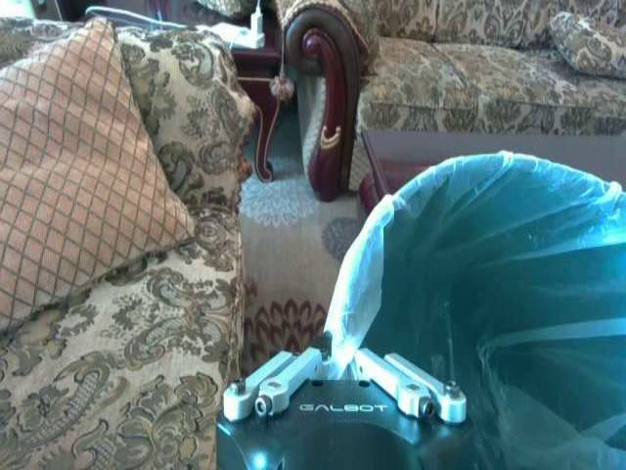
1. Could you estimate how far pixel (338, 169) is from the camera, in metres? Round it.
1.40 m.
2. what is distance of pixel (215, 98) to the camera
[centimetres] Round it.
75 cm.
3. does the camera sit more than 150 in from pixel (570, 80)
Nope.
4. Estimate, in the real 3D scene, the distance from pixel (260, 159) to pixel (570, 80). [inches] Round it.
59 in.
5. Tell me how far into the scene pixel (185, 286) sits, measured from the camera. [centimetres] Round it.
61 cm.
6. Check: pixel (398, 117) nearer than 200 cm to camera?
Yep.
